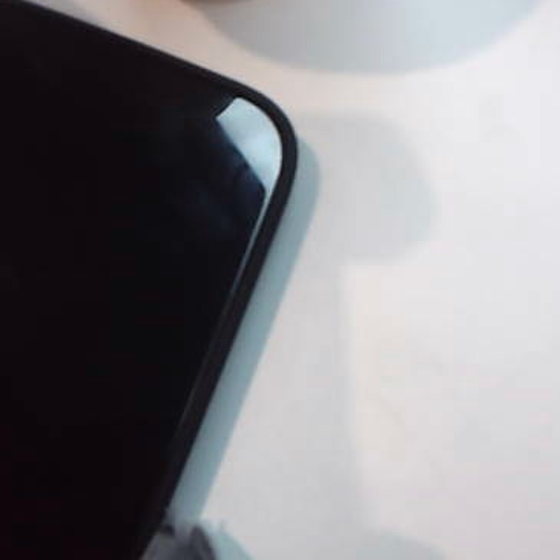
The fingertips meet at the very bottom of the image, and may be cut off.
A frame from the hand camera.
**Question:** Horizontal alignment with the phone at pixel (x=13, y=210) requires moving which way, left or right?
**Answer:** left

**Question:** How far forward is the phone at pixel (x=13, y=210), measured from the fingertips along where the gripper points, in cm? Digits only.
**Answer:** 5.0

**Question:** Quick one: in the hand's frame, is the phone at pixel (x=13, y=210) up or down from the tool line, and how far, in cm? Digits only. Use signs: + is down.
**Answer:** -2.4

